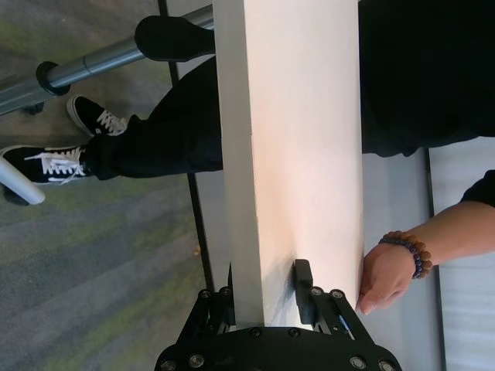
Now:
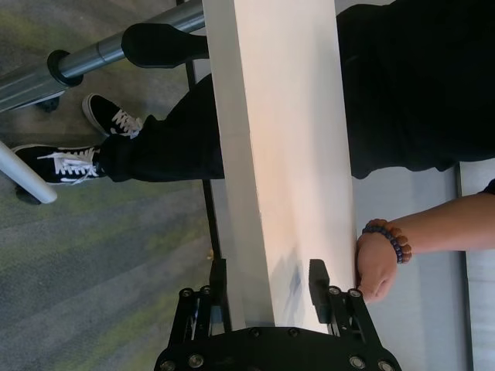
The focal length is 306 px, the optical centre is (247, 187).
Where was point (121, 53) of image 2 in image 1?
[108, 66]
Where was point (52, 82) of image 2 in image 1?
[40, 91]
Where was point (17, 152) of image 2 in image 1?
[4, 154]
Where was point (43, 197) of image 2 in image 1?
[31, 198]
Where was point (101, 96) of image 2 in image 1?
[86, 97]
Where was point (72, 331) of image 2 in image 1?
[63, 326]
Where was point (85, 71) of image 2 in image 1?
[72, 81]
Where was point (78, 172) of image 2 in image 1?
[65, 172]
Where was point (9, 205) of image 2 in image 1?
out of view
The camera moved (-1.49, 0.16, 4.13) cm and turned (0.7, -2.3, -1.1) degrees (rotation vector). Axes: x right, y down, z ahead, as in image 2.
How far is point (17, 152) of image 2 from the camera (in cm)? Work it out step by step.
Match in image 1: (4, 154)
Lens distortion: small
With the camera's turn undone = (4, 154) rotated by (-0.7, 2.3, 1.1) degrees = (24, 154)
Parallax in x = 24 − 17 = 7 px, too small to triangulate
Depth ≈ 71.7 cm
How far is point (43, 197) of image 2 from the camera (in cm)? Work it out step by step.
Match in image 1: (31, 198)
Lens distortion: small
With the camera's turn undone = (31, 198) rotated by (-0.7, 2.3, 1.1) degrees = (49, 197)
Parallax in x = 49 − 43 = 6 px, too small to triangulate
Depth ≈ 72.7 cm
